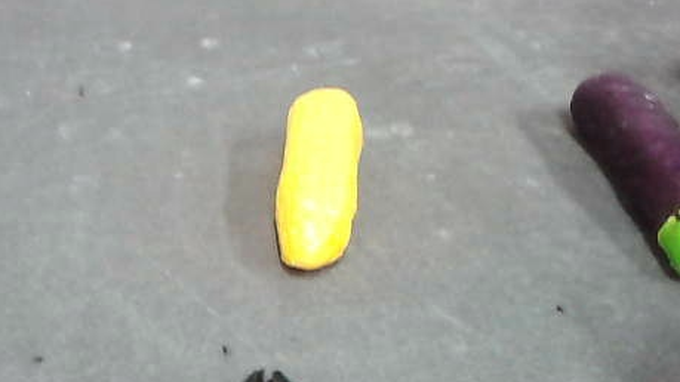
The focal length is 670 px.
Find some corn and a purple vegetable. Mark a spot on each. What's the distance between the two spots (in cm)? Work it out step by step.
Corn: pixel (317, 175), depth ≈ 31.0 cm
Purple vegetable: pixel (643, 168), depth ≈ 34.3 cm
Gap in the image plane ≈ 16.7 cm
Depth gap = 34.3 - 31.0 = 3.3 cm
Straight-line distance = sqrt(gap in the image plane^2 + depth gap^2) = sqrt(16.7^2 + 3.3^2) = 17.0 cm
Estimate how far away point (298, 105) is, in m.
0.36
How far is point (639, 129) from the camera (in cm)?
35.5
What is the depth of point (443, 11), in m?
0.59
